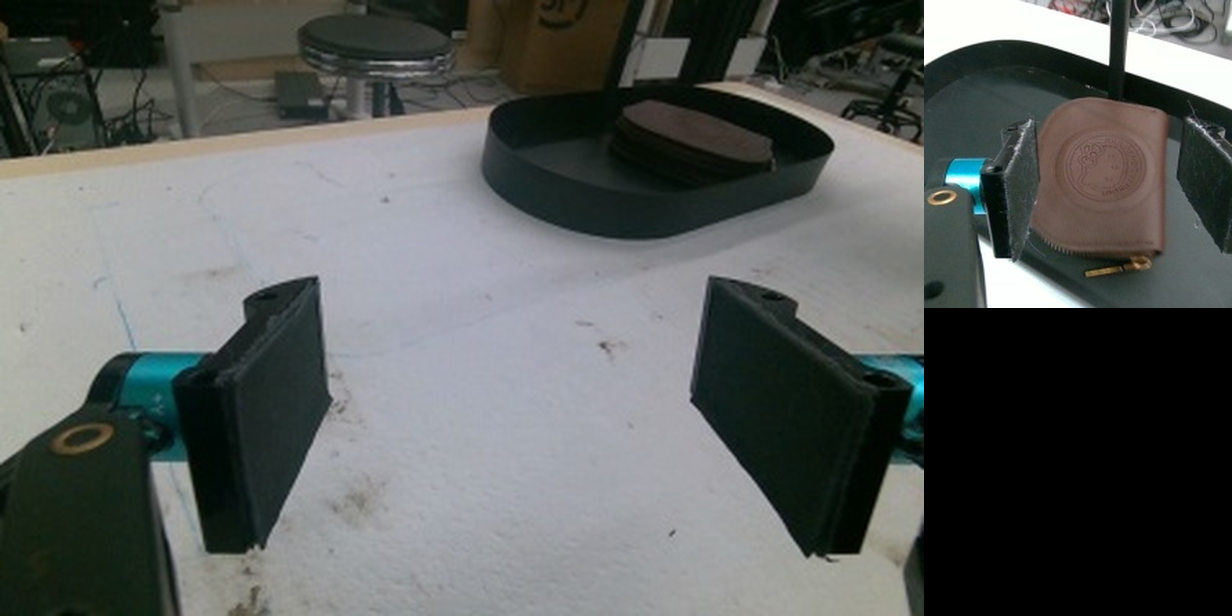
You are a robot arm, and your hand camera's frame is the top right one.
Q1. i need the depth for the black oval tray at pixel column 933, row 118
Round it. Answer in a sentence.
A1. The black oval tray at pixel column 933, row 118 sits 0.25 metres from the camera.

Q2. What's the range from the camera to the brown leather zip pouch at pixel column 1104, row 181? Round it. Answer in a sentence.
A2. The estimated depth of the brown leather zip pouch at pixel column 1104, row 181 from the camera is 0.17 metres.

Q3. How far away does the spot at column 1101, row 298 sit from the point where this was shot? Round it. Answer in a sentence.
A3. Seen from the camera, the spot at column 1101, row 298 lies at a depth of 0.16 metres.

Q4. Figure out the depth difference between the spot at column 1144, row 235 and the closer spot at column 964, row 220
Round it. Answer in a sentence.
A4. The front-to-back separation from the spot at column 964, row 220 back to the spot at column 1144, row 235 is 0.09 metres.

